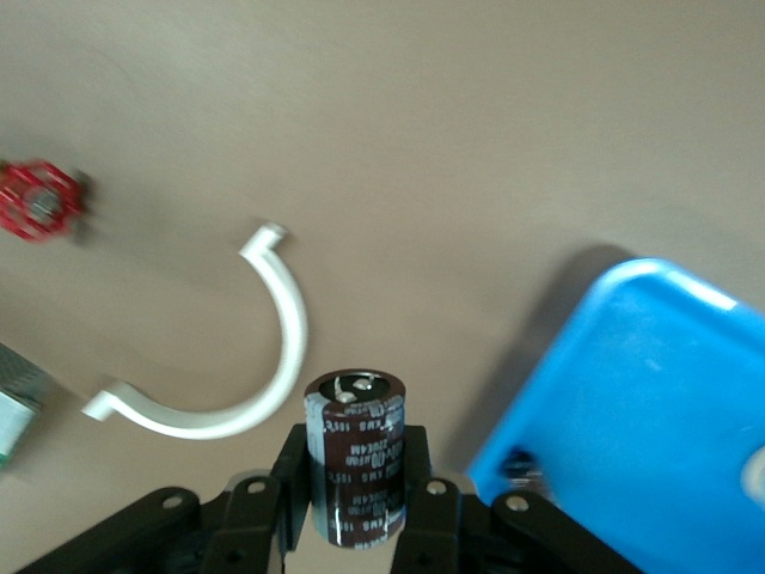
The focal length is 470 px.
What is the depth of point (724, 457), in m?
0.375
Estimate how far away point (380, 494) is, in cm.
13.3
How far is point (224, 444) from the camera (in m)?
0.372
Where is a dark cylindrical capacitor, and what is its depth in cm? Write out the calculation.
Position in the image: (354, 405)
Endpoints: (355, 370), (355, 548)
Size in the image = 548 - 370 = 178 px
Real size ≈ 5.2 cm
Distance = focal length × real size / size in the image = 470 × 5.2 / 178 = 13.7 cm
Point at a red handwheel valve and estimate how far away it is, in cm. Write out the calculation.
Position in the image: (41, 200)
Endpoints: (41, 162), (41, 240)
Size in the image = 240 - 162 = 78 px
Real size ≈ 5.0 cm
Distance = focal length × real size / size in the image = 470 × 5.0 / 78 = 30.1 cm
